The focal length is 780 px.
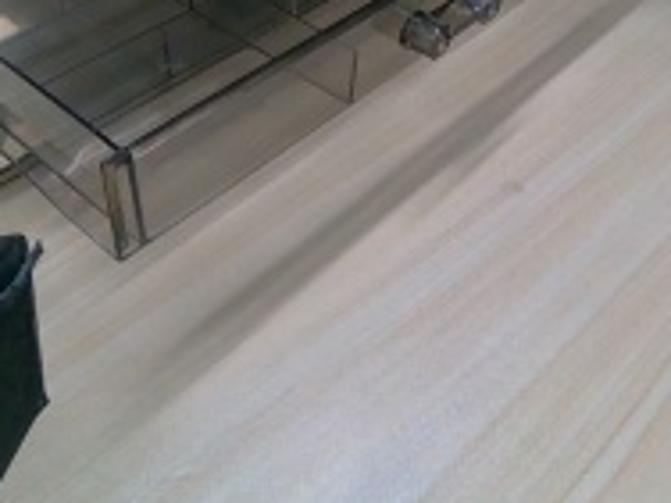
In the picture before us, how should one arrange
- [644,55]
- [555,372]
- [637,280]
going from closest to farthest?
1. [555,372]
2. [637,280]
3. [644,55]

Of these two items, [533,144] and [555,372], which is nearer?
[555,372]

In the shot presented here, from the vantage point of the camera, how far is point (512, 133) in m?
0.253

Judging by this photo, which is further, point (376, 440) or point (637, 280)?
point (637, 280)

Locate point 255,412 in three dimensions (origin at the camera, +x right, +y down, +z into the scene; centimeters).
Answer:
(-1.9, 3.7, 18.1)

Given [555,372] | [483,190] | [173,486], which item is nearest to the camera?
[173,486]

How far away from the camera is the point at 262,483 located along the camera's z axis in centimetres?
16.9

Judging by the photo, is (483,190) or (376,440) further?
(483,190)

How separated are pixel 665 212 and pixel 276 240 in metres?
0.112

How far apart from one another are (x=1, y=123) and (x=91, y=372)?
0.218 ft

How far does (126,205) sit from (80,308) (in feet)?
0.174

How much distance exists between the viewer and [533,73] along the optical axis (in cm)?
27.6

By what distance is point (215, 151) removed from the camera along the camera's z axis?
0.176m

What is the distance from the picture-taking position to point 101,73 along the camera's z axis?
0.240 meters

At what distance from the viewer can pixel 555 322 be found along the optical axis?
20.0 centimetres

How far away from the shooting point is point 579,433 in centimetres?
17.9

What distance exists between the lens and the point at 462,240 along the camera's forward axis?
0.220 metres

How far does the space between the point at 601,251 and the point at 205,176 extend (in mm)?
112

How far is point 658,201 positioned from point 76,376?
0.170 m

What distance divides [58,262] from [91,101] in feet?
0.197

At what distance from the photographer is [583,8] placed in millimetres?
308

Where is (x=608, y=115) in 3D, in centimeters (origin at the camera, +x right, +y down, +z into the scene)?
(9.0, -4.5, 26.1)

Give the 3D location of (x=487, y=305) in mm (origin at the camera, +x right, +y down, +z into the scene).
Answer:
(39, 14, 204)
